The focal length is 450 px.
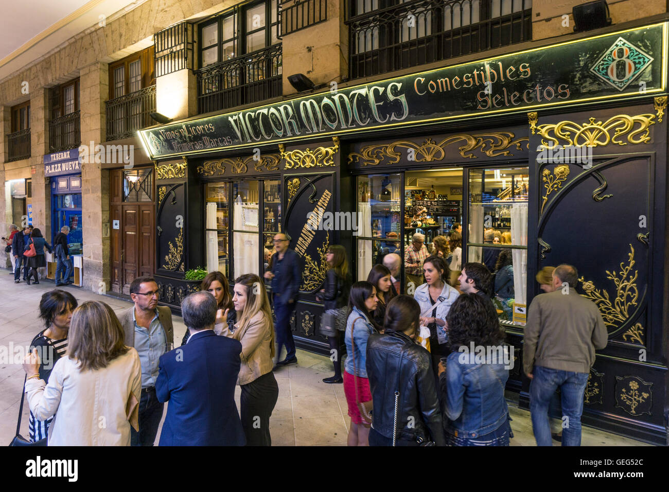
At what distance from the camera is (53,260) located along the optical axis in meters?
13.7

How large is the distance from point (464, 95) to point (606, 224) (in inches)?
84.7

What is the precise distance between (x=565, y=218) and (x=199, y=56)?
26.0ft

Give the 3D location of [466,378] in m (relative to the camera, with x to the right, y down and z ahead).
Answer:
(0.78, 0.78, 2.64)

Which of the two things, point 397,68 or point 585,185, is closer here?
point 585,185

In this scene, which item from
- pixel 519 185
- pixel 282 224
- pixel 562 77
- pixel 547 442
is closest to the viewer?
pixel 547 442

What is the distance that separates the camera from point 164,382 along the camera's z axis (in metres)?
2.63

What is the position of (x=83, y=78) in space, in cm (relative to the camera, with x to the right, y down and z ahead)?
(-687, -456, 1224)

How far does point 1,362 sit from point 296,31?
689 centimetres

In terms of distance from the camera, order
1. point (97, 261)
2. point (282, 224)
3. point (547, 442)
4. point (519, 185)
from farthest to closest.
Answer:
point (97, 261) > point (282, 224) > point (519, 185) > point (547, 442)

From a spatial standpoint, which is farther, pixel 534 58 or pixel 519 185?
pixel 519 185

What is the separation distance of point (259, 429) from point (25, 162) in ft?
52.9

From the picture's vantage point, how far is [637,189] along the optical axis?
14.7 feet

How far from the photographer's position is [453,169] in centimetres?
609

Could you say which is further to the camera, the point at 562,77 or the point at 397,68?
the point at 397,68

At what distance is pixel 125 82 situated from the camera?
1139 cm

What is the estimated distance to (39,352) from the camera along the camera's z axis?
293cm

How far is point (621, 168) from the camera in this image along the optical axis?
15.0 feet

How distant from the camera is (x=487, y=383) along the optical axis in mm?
2643

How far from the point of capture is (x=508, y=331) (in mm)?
5461

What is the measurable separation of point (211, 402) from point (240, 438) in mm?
413

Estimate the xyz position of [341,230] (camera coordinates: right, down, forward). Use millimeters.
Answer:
(109, -246, 7035)

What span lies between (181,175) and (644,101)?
823 cm
